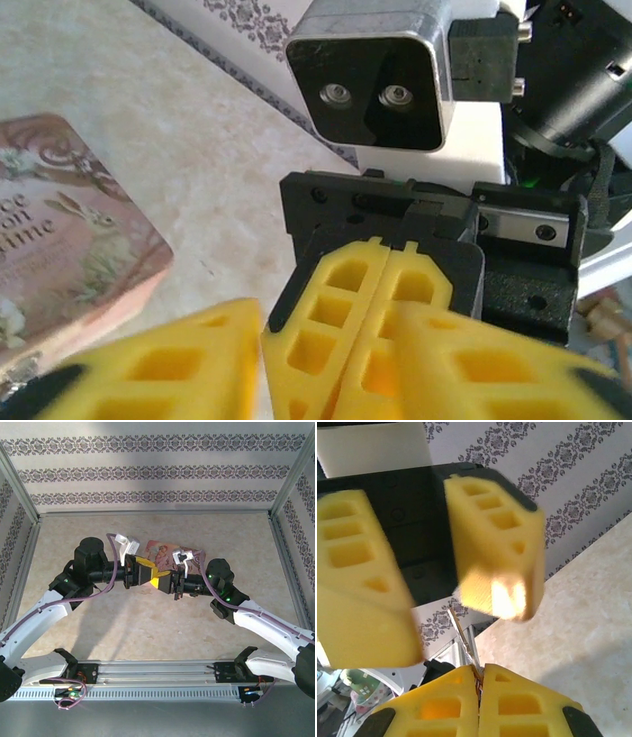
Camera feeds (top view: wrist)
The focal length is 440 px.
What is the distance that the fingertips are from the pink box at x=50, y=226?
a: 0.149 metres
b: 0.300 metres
b
